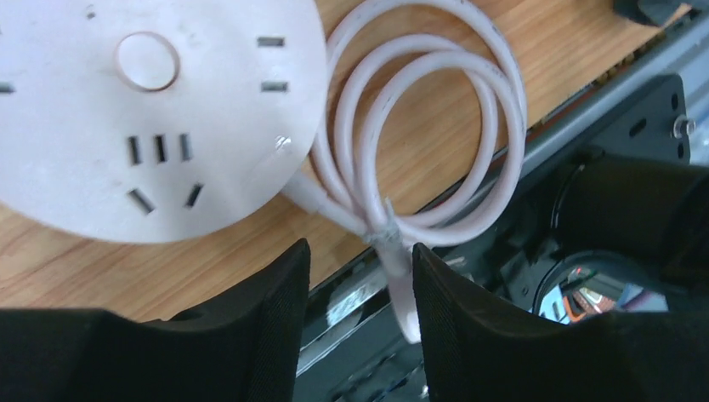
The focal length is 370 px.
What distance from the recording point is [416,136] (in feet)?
0.547

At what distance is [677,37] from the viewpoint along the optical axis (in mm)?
223

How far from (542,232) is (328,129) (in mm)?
134

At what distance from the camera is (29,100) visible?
0.090m

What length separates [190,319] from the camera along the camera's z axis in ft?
0.235

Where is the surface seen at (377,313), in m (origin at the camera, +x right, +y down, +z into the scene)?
(0.012, 0.056, 0.181)

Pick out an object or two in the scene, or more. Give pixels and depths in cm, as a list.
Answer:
- round pink socket [148,107]: 10.0 cm

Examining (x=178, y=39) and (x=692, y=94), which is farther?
(x=692, y=94)

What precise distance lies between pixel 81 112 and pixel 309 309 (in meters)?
0.112

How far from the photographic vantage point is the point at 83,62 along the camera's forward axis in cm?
9.3

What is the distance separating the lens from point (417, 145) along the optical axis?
0.551ft

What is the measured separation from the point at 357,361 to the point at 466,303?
0.115 metres

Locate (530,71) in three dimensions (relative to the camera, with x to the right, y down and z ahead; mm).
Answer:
(89, -66, 184)

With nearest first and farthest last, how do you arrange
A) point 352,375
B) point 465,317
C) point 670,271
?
point 465,317, point 670,271, point 352,375

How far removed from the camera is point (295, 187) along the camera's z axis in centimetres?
13.5

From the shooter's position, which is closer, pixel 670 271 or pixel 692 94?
pixel 670 271

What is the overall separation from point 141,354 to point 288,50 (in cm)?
9.2

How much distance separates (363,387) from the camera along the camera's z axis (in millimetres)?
185
